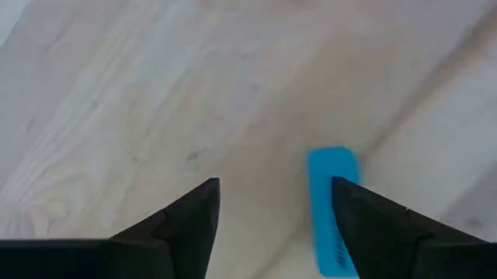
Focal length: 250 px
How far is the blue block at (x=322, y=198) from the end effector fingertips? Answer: 3 cm
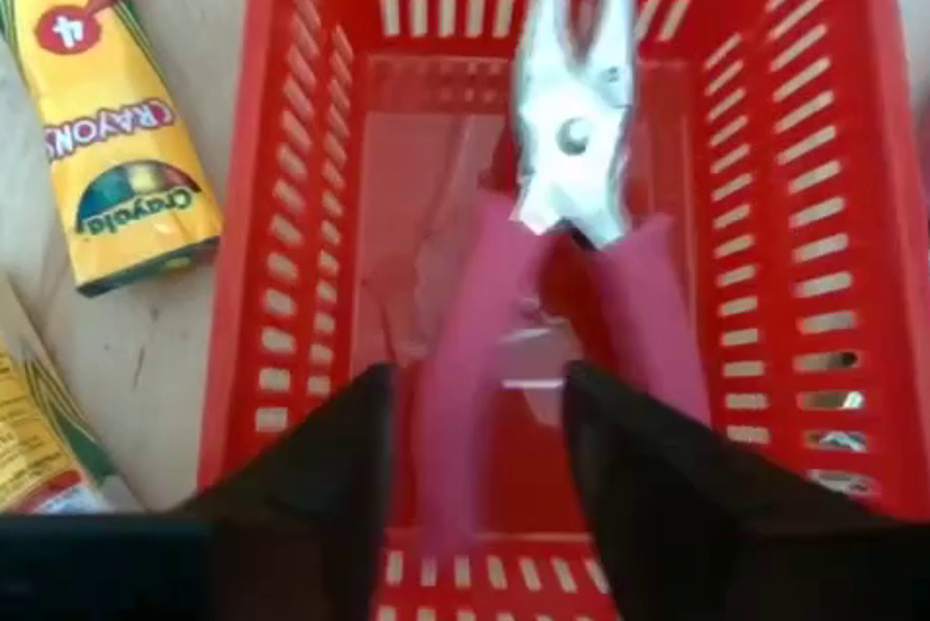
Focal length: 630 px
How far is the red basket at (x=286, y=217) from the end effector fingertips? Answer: 5 cm
